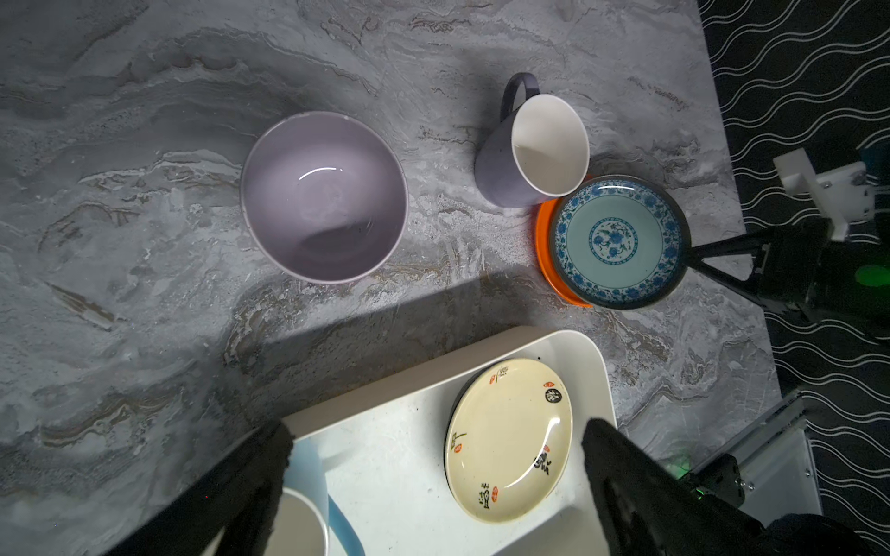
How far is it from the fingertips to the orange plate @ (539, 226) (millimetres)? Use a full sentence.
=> From the end effector fingertips to the orange plate @ (539, 226) it is 301 mm.
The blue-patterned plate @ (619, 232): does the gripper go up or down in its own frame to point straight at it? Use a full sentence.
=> For pointing at the blue-patterned plate @ (619, 232), the required vertical shift in the end effector's frame is down.
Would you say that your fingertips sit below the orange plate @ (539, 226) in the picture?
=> Yes.
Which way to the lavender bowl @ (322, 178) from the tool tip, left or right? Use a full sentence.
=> Relative to the gripper, the lavender bowl @ (322, 178) is on the left.
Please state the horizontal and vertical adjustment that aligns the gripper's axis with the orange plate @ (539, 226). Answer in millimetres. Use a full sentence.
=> In the tool frame, pointing the fingers straight at the orange plate @ (539, 226) calls for a shift of 121 mm right and 40 mm down.
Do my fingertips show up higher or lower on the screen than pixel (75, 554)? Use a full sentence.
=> In the picture, the fingertips appear higher than pixel (75, 554).
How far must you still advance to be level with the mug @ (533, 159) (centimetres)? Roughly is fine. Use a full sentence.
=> Along the gripper's pointing direction, the mug @ (533, 159) lies ahead of the fingertips by 30 cm.
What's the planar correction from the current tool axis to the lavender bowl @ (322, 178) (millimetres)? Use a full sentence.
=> The alignment correction needed for the lavender bowl @ (322, 178) in the gripper's frame is 97 mm left and 25 mm up.
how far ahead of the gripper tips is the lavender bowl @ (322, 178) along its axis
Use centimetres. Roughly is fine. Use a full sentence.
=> The axial distance from the jaws to the lavender bowl @ (322, 178) is 21 cm.
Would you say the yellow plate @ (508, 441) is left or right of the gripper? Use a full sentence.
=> For alignment with the yellow plate @ (508, 441), the direction of travel is right.
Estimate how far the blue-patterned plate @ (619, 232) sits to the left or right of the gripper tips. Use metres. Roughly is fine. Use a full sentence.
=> Taken left-right from the claw, the blue-patterned plate @ (619, 232) is located 0.22 m right.
